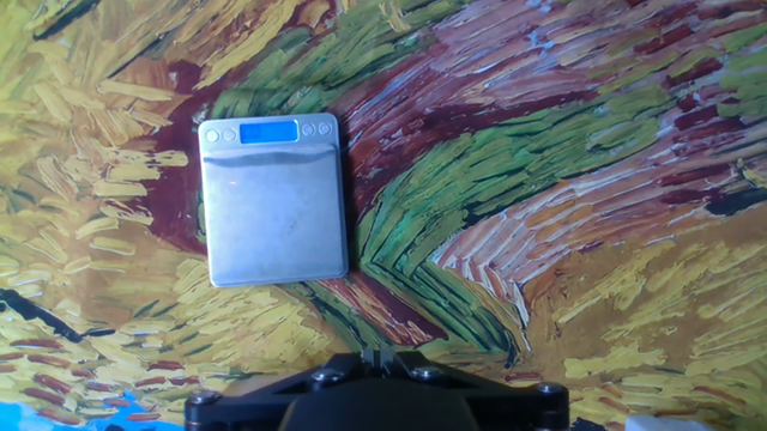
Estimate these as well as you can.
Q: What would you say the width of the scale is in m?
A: 0.101
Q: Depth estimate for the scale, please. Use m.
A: 0.394
